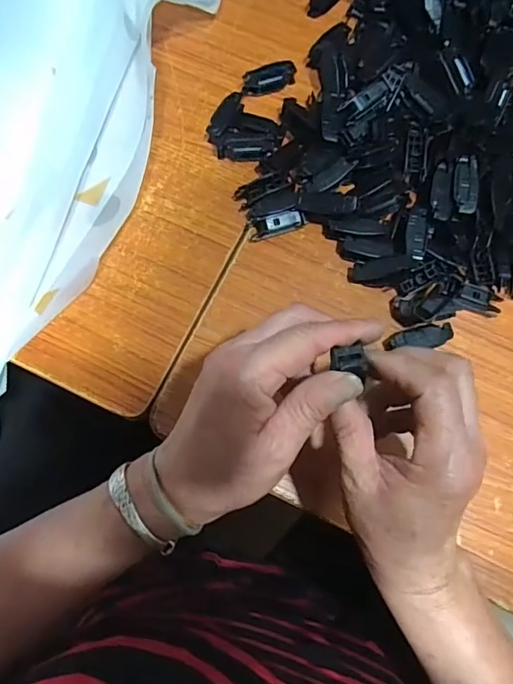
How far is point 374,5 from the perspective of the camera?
1.440 feet

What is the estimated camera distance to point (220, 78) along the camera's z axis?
0.448m

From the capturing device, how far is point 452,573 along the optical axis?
269 mm

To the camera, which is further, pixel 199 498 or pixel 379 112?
pixel 379 112

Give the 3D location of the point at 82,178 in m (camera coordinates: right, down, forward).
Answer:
(-0.147, -0.139, 0.415)

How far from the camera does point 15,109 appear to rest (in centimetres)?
40.5

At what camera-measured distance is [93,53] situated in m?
0.387

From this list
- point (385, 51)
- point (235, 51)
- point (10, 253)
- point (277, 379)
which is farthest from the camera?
point (235, 51)

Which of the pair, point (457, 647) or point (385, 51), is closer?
point (457, 647)

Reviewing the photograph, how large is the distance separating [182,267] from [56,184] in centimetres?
11.5

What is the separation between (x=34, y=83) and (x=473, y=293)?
15.75 inches

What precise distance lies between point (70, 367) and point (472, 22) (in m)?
0.454

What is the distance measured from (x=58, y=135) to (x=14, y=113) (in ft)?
0.209

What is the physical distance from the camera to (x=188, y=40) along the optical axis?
45.8 centimetres

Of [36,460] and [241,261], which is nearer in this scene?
[241,261]

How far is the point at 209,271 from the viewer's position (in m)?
0.402

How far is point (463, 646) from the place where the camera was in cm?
25.8

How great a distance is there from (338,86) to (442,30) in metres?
0.103

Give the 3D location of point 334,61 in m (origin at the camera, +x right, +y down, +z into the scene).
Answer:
(0.067, -0.241, 0.421)

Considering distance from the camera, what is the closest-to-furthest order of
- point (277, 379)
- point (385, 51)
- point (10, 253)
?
point (277, 379) → point (10, 253) → point (385, 51)

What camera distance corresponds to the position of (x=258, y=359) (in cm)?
24.4

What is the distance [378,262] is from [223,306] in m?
0.126

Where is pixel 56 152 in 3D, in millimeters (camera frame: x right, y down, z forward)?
(-153, -145, 376)
